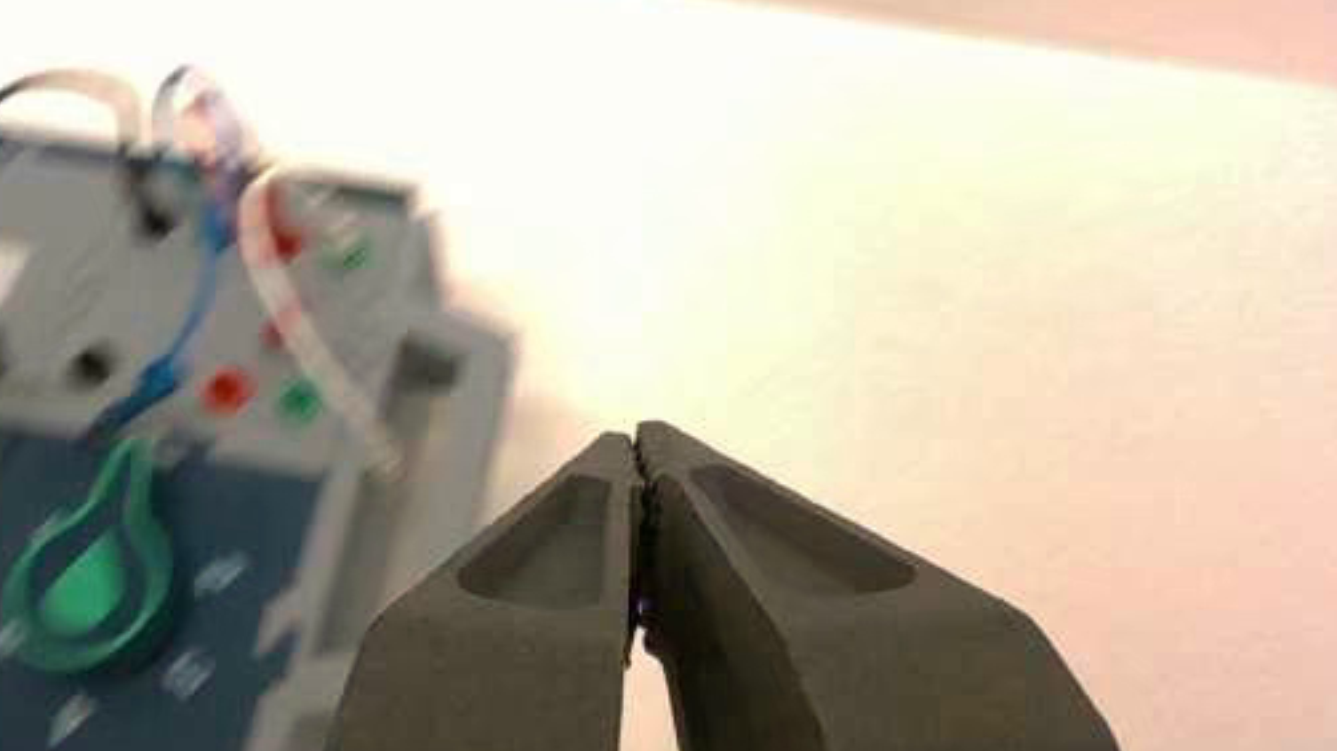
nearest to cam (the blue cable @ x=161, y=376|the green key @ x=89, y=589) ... the green key
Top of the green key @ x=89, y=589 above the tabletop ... 103 mm
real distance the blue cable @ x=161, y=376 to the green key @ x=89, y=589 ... 76 mm
